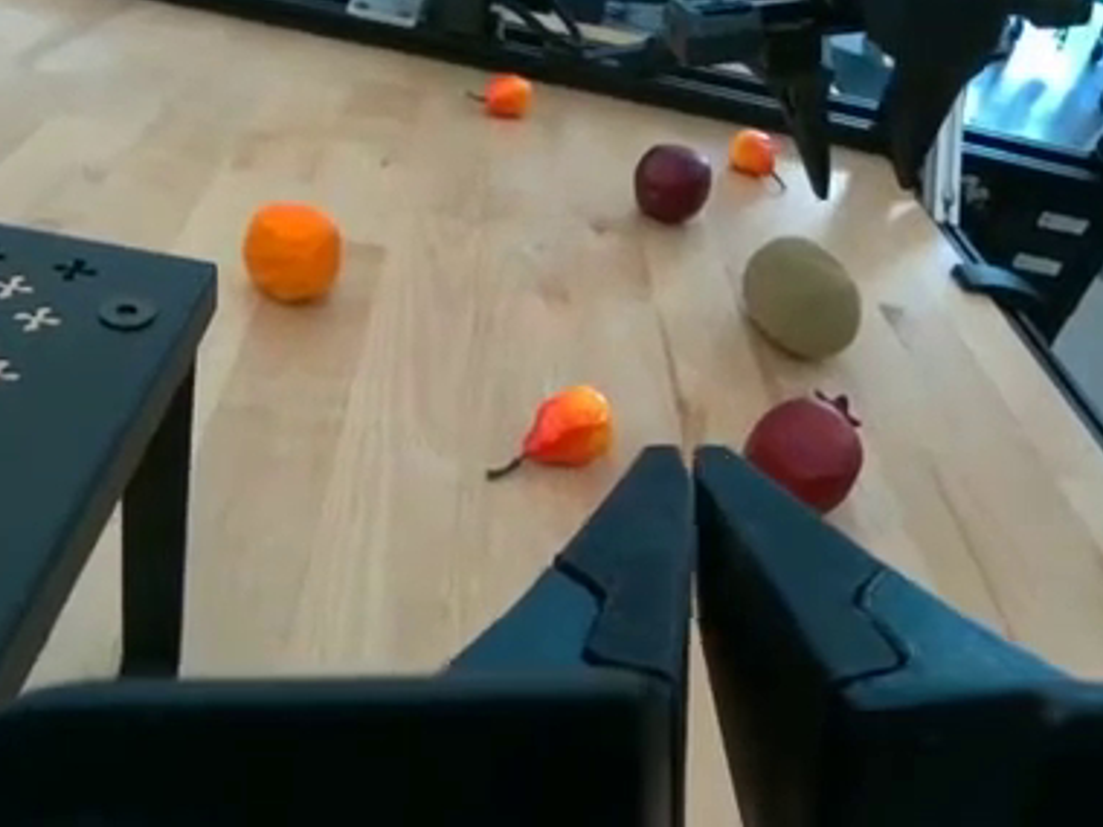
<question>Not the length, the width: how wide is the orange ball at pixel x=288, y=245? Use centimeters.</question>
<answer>It measures about 4.1 cm.</answer>
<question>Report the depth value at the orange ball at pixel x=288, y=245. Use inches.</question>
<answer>Roughly 15.8 in.</answer>
